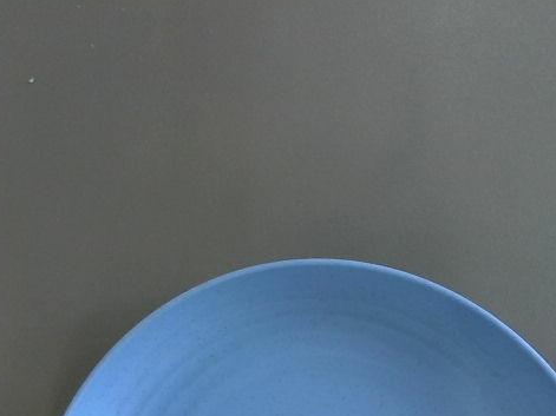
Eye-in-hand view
distance from camera to the point at (159, 7) = 28.1 centimetres.
the point at (14, 341) distance to camera = 25.2 centimetres.
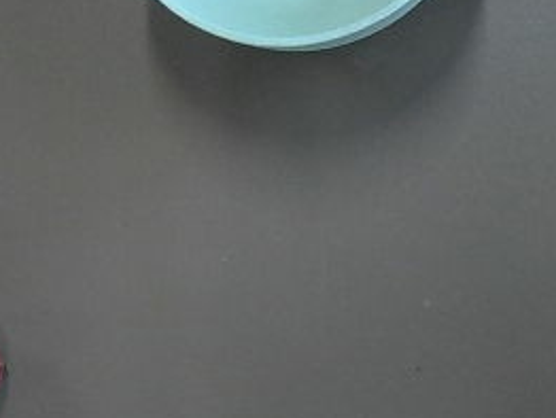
distance from camera to the point at (389, 359) = 36.8 centimetres.
the point at (47, 30) distance to camera = 42.2 centimetres.
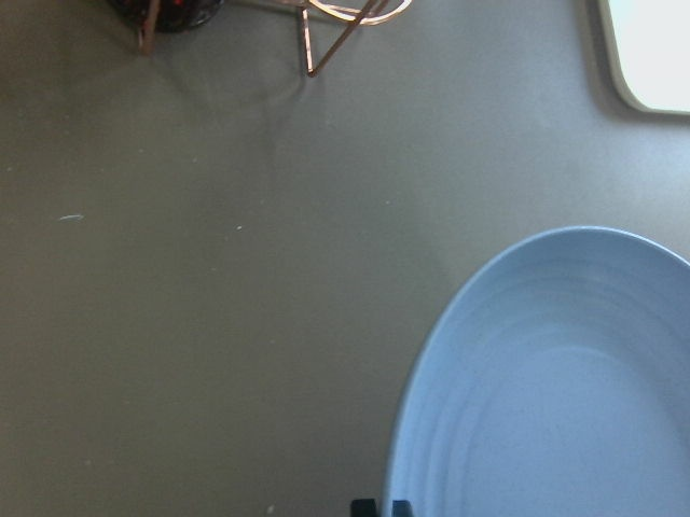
distance from camera to the point at (413, 254) = 30.5 centimetres.
the point at (307, 279) distance to camera = 27.2 centimetres.
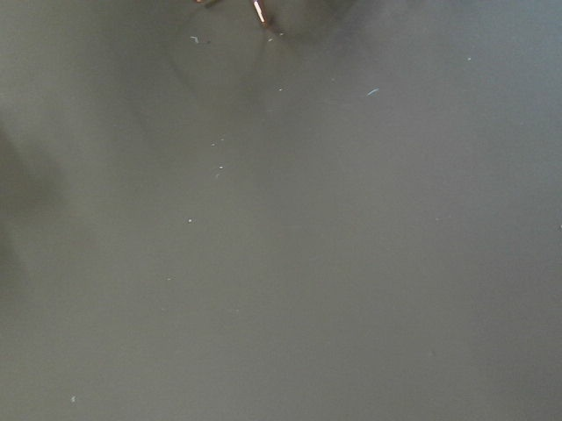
distance from camera to the point at (339, 145) = 31.3 centimetres.
the point at (179, 75) distance to camera = 32.7 centimetres.
